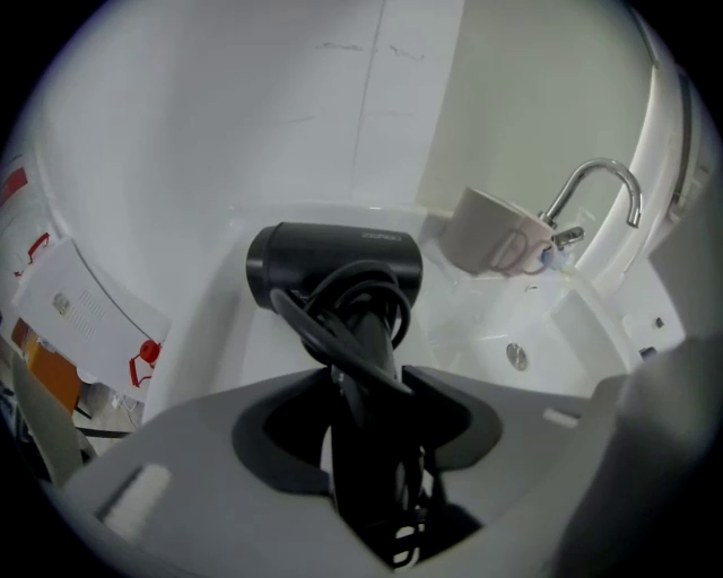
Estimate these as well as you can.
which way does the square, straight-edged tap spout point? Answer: spout is round and curved, points down
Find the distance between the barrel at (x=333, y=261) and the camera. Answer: 0.105m
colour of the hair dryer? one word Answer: Black
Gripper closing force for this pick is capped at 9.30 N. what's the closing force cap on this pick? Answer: The closing force is capped at 9.30 N.
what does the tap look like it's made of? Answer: It looks like polished, chrome-plated metal.
